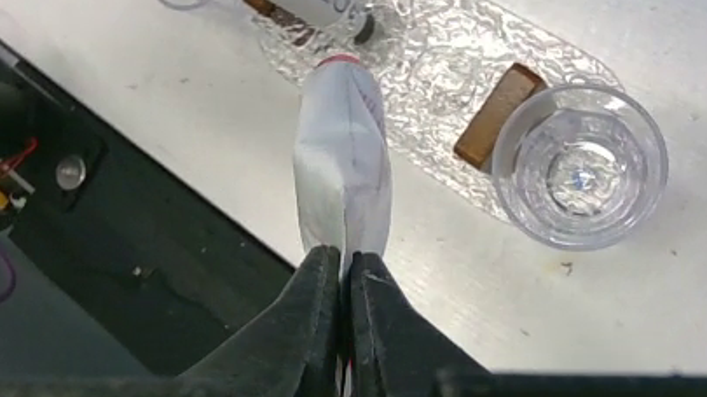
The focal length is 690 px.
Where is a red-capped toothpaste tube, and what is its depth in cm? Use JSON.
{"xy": [334, 153], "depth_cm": 16.7}
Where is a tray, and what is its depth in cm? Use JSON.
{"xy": [439, 48], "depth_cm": 46.6}
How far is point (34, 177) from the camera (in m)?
0.59
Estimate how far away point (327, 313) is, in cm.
10.6
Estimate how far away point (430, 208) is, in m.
0.46
